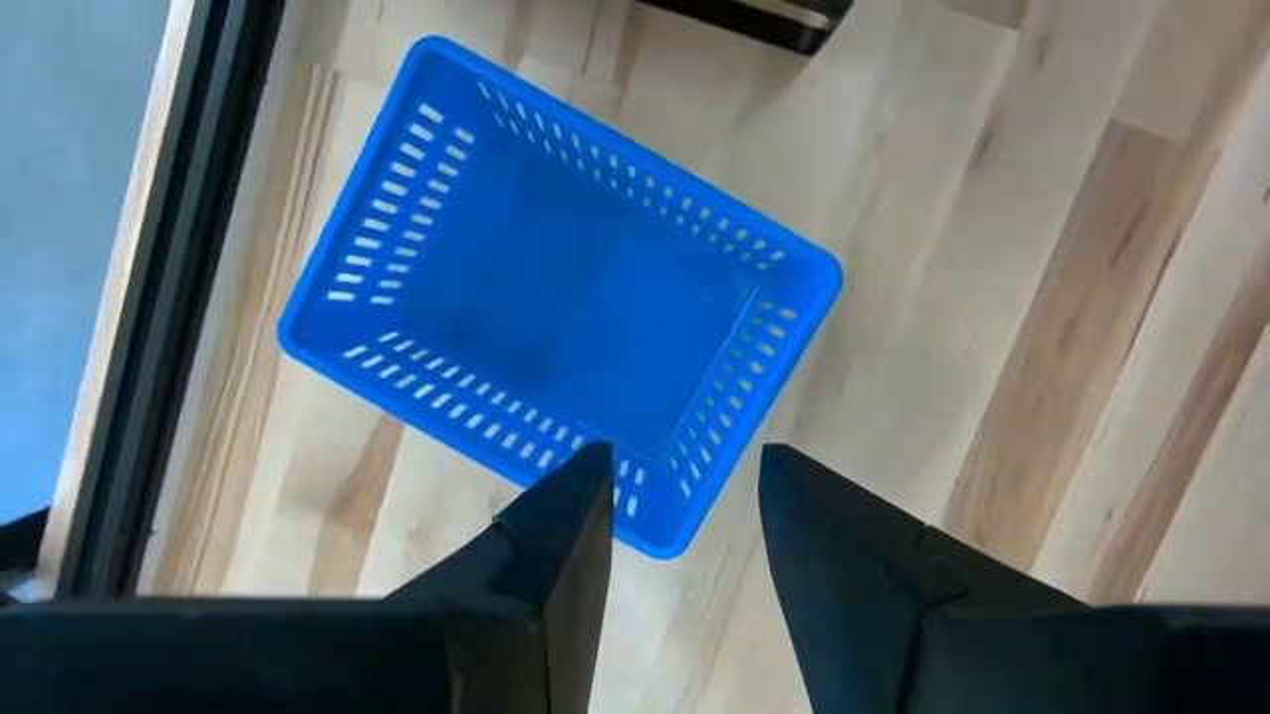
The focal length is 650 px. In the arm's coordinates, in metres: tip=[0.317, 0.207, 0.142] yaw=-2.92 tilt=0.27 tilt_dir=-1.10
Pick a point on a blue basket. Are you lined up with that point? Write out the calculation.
Blue basket: pixel (548, 298)
Where the gripper would land: (692, 377)
Offset right in the image ≈ -0.059 m
Offset up in the image ≈ 0.033 m
Image right, in the arm's axes = (cos(yaw), sin(yaw)) = (cos(-2.92), sin(-2.92)) = (-0.976, -0.220)
Image up, in the arm's axes = (-sin(yaw), cos(yaw)) = (0.220, -0.976)
Move = offset right × image right + offset up × image up = -0.059 × (-0.976, -0.220) + 0.033 × (0.220, -0.976) = (0.065, -0.019) m
New position = tip + move = (0.317, 0.207) + (0.065, -0.019) = (0.382, 0.188) m
Distance to move = √(0.065² + (-0.019)²) = 0.068 m
Lined up (within 0.02 m)? 0.068 ≥ 0.02, so no
